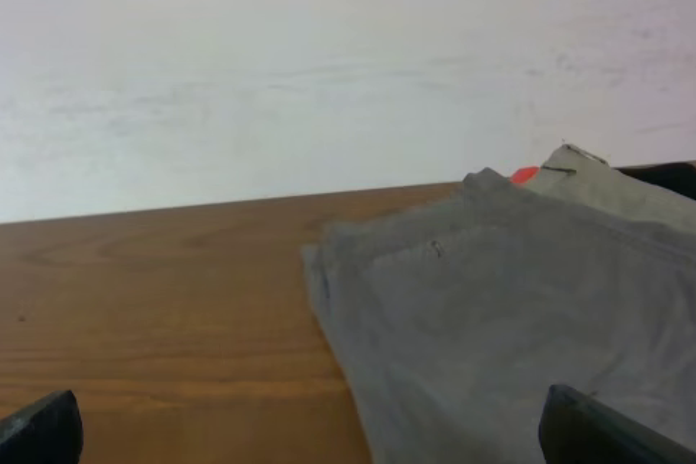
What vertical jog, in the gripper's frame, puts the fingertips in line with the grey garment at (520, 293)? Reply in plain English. You'd move 10.5 centimetres down.
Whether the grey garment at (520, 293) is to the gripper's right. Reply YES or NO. YES.
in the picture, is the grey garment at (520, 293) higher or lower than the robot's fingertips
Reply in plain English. In the picture, the grey garment at (520, 293) appears higher than the robot's fingertips.
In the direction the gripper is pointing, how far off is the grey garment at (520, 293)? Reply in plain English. 24.6 centimetres more.
